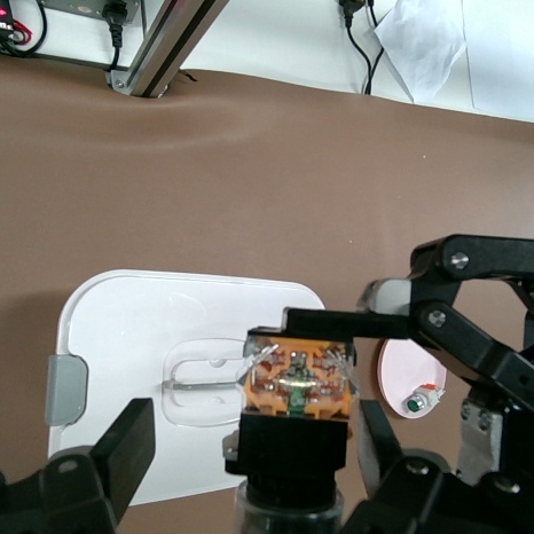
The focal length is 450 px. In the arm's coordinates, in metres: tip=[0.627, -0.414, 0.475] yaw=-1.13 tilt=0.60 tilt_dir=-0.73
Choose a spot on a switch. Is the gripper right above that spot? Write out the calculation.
Switch: at (297, 381)
Where the gripper would land: (255, 431)
Gap right in the picture ≈ 0.003 m
Gap up in the picture ≈ 0.021 m
Picture right, in the arm's axes = (cos(yaw), sin(yaw)) = (cos(-1.13), sin(-1.13)) = (0.427, -0.904)
Picture up, in the arm's axes = (-sin(yaw), cos(yaw)) = (0.904, 0.427)
Move = gap right × picture right + gap up × picture up = 0.003 × (0.427, -0.904) + 0.021 × (0.904, 0.427) = (0.020, 0.006) m
Target = tip + move = (0.627, -0.414) + (0.020, 0.006) = (0.647, -0.408) m
Length of the move = √(0.020² + 0.006²) = 0.021 m
Lined up (within 0.02 m)? 0.021 ≥ 0.02, so no
